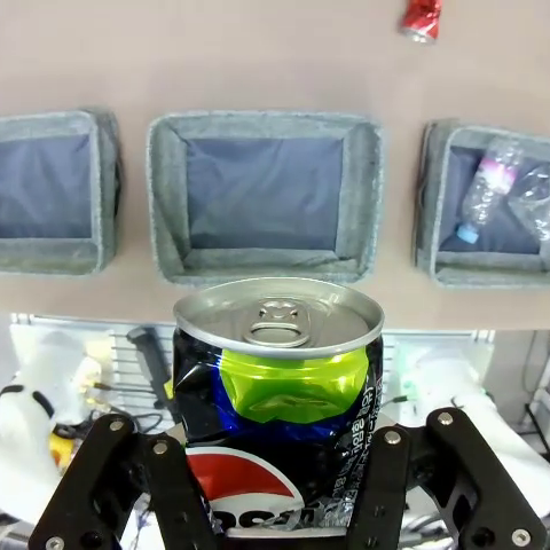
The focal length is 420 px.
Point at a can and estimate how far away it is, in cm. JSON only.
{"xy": [277, 361], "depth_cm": 10.5}
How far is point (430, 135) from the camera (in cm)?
52.4
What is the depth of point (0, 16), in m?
0.46
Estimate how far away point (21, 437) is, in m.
0.56
